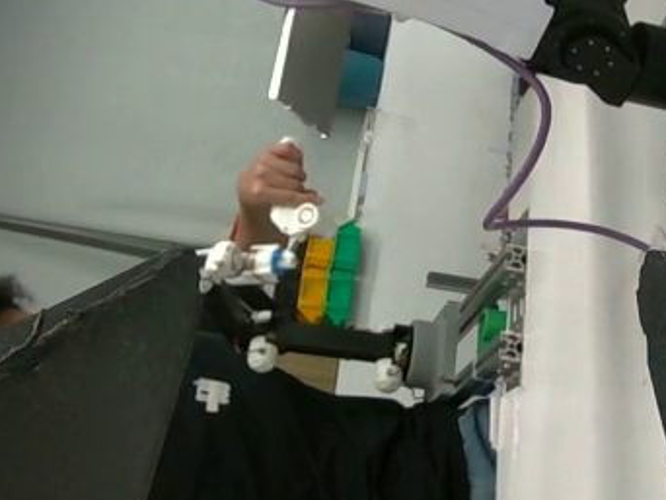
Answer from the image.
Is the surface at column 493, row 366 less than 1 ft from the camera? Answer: No.
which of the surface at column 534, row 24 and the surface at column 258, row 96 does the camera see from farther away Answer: The surface at column 258, row 96.
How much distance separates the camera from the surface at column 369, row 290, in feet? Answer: ~8.6 ft.
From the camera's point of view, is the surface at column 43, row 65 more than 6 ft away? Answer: Yes.
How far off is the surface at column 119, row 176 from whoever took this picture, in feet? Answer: ~9.4 ft.
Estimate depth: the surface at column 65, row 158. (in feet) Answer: ~9.4 ft.
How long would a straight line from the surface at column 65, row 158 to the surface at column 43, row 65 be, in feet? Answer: ~1.3 ft.
